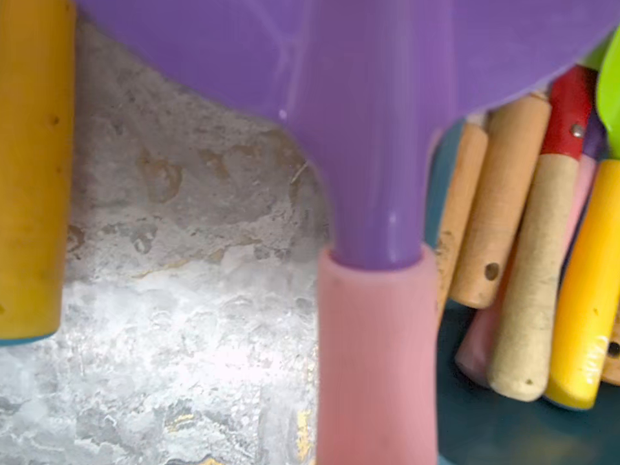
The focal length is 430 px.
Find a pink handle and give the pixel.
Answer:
[374, 380]

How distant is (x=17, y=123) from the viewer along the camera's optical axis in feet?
0.410

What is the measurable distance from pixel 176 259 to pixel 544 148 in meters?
0.142

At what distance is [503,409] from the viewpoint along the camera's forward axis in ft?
0.534

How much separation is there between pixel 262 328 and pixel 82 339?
2.37 inches

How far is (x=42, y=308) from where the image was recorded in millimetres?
130

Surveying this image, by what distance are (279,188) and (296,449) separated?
106 mm

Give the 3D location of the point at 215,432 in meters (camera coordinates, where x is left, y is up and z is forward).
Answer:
(0.036, -0.075, 0.178)

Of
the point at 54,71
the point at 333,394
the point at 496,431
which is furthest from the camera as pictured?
the point at 496,431

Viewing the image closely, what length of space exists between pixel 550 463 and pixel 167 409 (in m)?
0.143

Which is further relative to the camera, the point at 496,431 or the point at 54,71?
the point at 496,431

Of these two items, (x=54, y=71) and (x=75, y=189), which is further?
(x=75, y=189)

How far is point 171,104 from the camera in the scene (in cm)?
15.2

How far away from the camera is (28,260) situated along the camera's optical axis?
0.128 m

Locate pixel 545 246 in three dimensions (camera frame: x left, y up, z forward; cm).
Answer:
(-8.8, -0.5, 15.0)

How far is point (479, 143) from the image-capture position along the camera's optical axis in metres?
0.151

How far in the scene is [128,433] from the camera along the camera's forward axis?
6.72 inches

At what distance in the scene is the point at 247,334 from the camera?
17.3 centimetres
